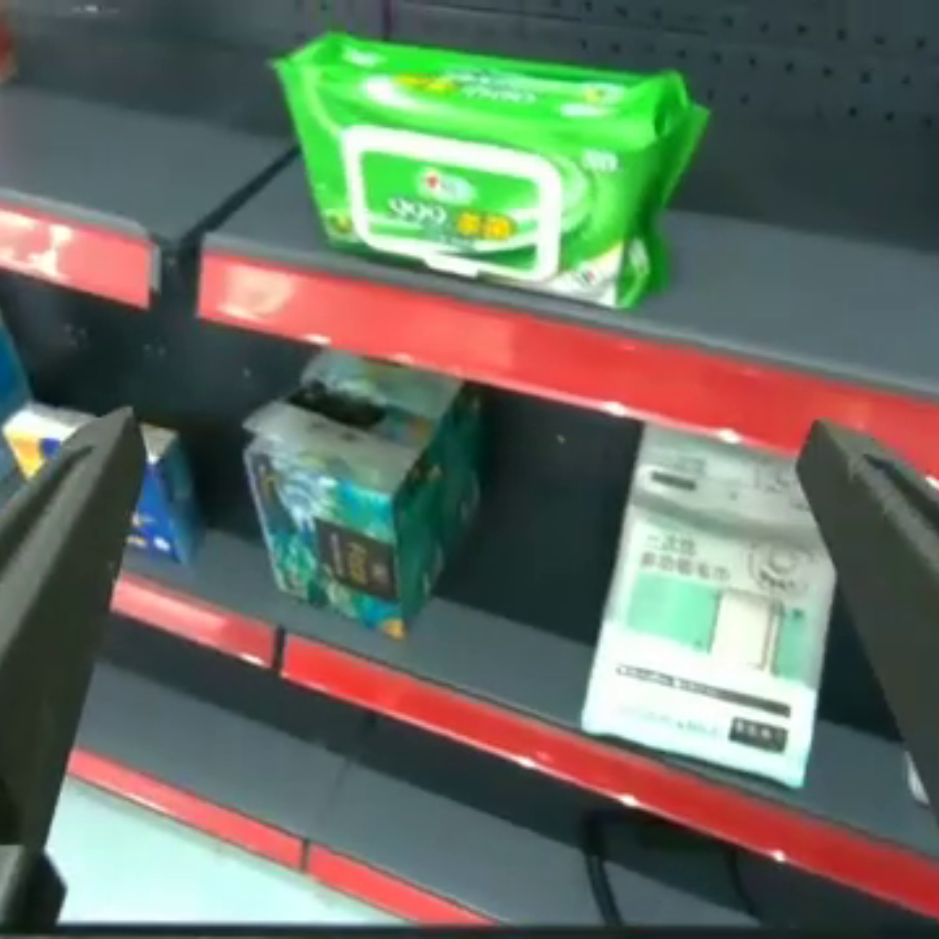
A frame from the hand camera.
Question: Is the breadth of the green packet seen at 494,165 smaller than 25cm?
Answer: Yes

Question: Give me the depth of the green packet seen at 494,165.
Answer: The depth is 0.390m.

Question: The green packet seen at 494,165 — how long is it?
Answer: Best guess, 0.177m.

